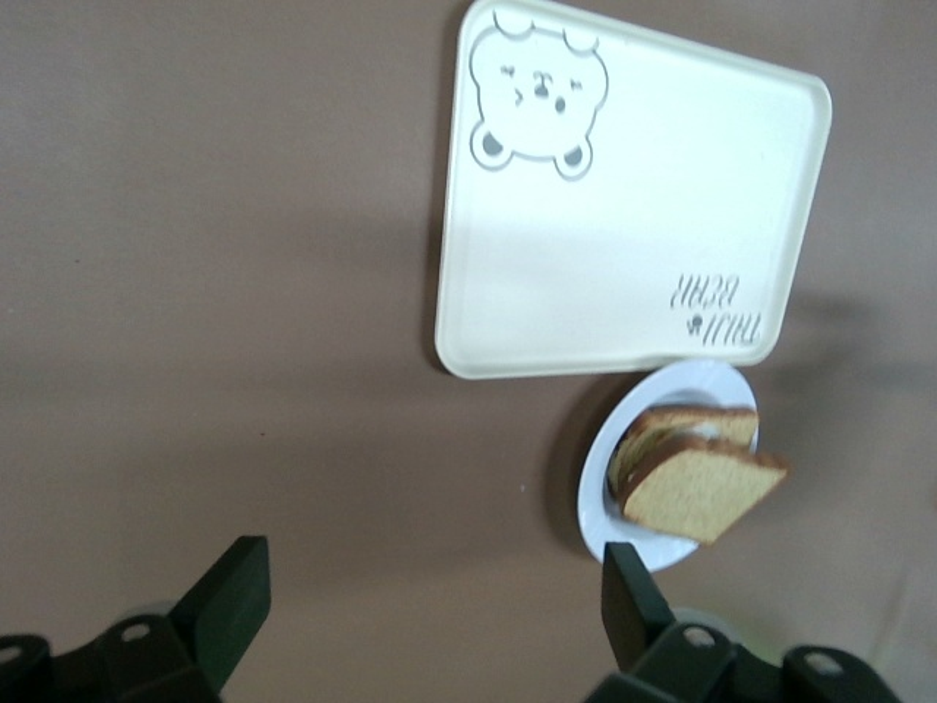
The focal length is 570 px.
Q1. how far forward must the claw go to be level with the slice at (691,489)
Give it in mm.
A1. 329 mm.

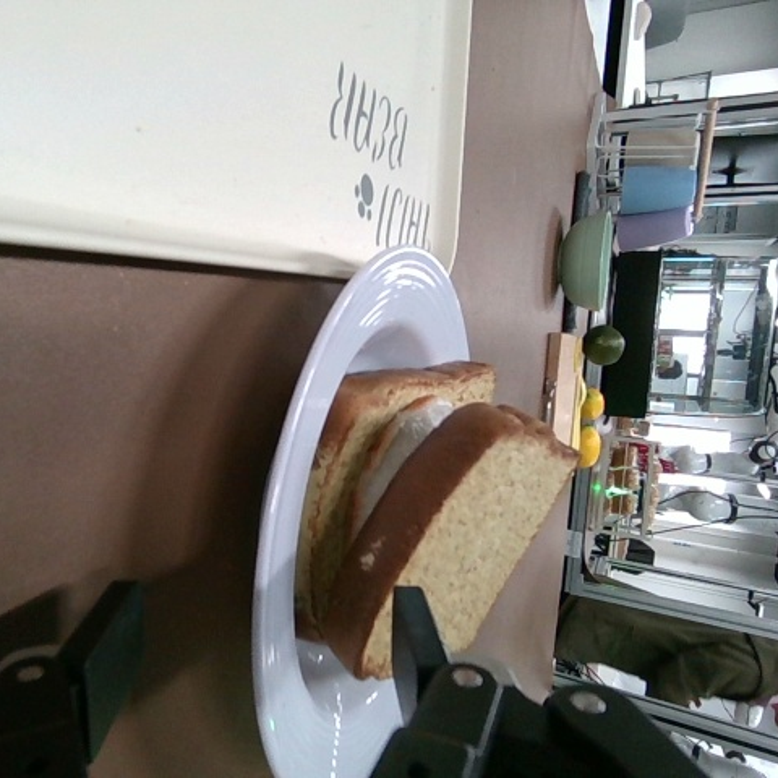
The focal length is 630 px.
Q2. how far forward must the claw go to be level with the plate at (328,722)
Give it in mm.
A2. 59 mm.

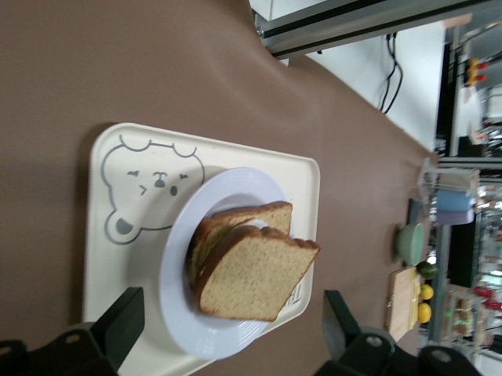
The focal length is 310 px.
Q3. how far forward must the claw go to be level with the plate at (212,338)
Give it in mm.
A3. 168 mm.

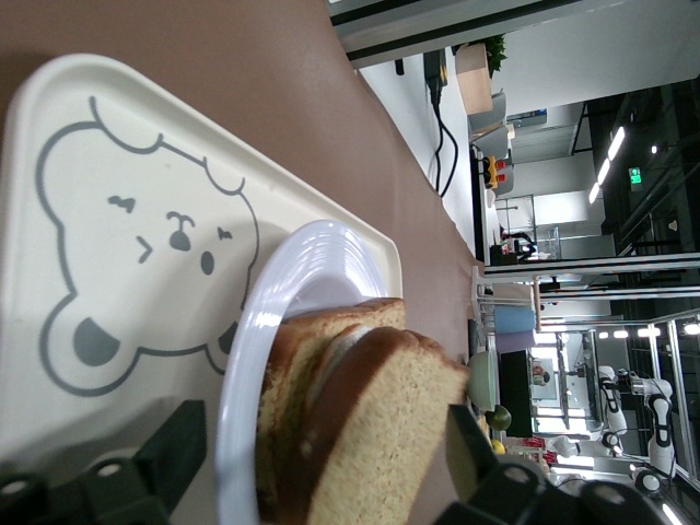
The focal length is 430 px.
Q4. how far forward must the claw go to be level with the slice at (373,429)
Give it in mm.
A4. 23 mm.

